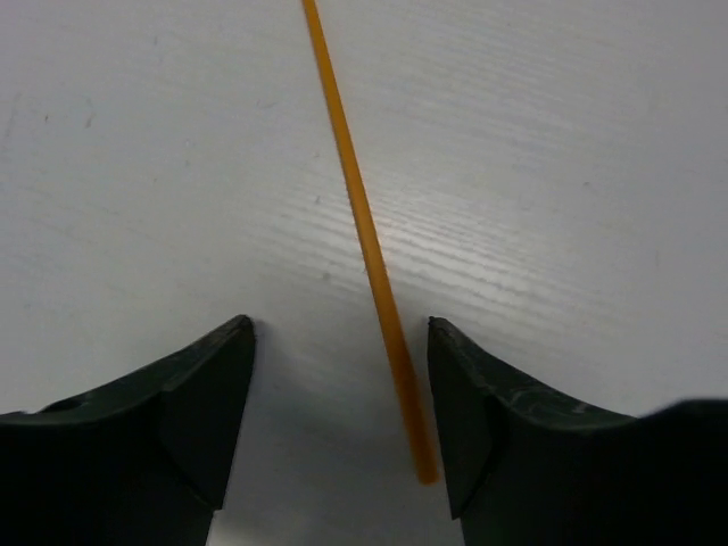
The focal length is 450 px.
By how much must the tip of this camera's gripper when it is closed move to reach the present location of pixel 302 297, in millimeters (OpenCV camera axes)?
(-13, -10, 6)

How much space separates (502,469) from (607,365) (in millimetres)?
90

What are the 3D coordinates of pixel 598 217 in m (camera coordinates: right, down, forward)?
(0.080, -0.020, 0.146)

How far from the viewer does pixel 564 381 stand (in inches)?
5.69

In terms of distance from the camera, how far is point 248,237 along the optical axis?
0.16 m

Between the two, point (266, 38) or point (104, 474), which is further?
point (266, 38)

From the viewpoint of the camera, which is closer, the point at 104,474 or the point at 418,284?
the point at 104,474

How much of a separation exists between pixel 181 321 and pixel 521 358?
118 millimetres

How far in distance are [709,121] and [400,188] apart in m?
0.10

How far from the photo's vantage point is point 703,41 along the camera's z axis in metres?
0.14

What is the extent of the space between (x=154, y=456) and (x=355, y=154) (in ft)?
0.37

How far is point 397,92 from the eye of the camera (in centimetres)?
15.5

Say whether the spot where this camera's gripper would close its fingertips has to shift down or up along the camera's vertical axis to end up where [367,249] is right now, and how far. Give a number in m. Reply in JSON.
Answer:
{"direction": "up", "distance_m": 0.026}

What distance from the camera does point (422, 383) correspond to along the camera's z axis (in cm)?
15.0

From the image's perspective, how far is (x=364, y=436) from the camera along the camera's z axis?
0.494 feet

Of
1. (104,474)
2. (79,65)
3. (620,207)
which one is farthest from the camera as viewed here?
(79,65)

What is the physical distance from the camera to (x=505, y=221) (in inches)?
5.87

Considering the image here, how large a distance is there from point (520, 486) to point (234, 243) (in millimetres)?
122

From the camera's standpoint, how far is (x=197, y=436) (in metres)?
0.10

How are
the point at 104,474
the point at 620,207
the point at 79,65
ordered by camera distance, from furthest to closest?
the point at 79,65 > the point at 620,207 > the point at 104,474

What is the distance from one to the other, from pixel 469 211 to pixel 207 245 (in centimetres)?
9.2

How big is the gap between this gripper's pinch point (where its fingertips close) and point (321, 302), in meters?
0.01

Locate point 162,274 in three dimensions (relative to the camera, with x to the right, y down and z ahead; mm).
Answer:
(-70, -1, 161)

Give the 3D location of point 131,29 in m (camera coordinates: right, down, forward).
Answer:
(-0.085, -0.094, 0.167)

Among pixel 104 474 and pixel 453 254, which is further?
pixel 453 254

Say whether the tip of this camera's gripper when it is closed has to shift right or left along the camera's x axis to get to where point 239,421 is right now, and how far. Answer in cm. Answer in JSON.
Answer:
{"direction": "left", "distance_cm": 2.9}

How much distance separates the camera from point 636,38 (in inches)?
5.81
